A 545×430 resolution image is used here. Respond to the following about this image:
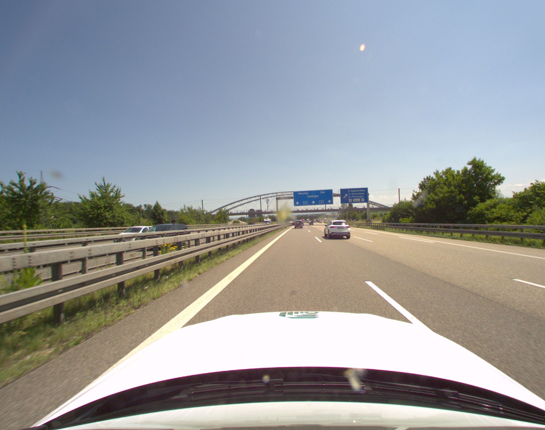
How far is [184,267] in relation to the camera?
8.00 metres

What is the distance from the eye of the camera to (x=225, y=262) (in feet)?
31.8

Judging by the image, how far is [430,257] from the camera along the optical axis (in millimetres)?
9402

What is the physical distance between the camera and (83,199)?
3367 cm

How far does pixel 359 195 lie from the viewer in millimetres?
54888

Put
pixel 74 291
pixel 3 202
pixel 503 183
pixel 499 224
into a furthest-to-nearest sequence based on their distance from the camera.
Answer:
pixel 3 202, pixel 503 183, pixel 499 224, pixel 74 291

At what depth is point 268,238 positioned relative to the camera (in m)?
23.3

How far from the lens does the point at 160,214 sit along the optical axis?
157 ft

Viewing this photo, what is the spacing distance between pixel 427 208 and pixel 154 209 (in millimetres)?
45809

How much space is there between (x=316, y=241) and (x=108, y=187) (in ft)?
105

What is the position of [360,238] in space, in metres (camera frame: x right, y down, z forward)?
(7.98, 2.10, 21.15)

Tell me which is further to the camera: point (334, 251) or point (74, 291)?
point (334, 251)

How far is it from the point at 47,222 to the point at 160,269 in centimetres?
2919

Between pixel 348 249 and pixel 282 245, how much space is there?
4344mm

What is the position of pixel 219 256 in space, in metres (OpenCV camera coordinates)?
(-2.23, 1.80, 10.73)

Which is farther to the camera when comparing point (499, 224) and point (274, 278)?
point (499, 224)

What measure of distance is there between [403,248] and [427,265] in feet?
17.9

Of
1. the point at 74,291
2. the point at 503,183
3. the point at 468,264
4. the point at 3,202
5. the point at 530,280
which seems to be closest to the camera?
the point at 74,291

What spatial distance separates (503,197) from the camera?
67.8 feet

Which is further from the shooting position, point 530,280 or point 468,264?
point 468,264

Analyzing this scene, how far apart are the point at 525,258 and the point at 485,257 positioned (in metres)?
1.41

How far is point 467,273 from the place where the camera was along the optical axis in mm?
6451

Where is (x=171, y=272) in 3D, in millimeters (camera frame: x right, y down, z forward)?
(-2988, 1738, 7635)
